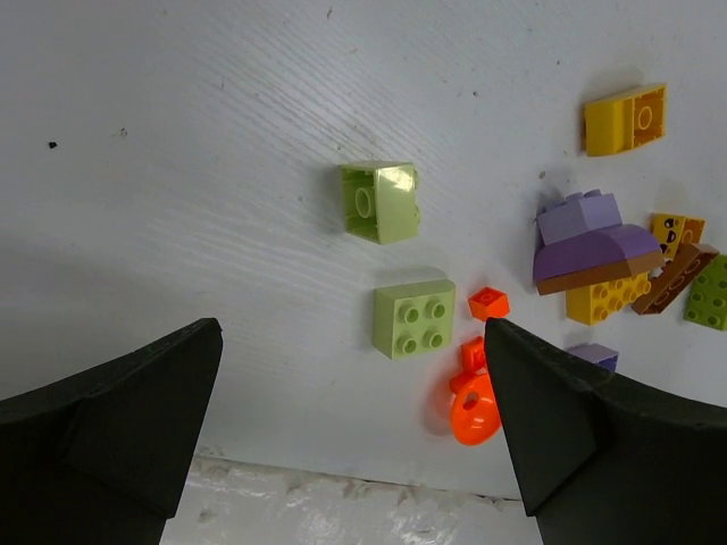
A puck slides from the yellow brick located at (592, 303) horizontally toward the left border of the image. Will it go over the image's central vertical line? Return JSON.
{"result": "yes"}
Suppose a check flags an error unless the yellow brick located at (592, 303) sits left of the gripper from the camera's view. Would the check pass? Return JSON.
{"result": "no"}
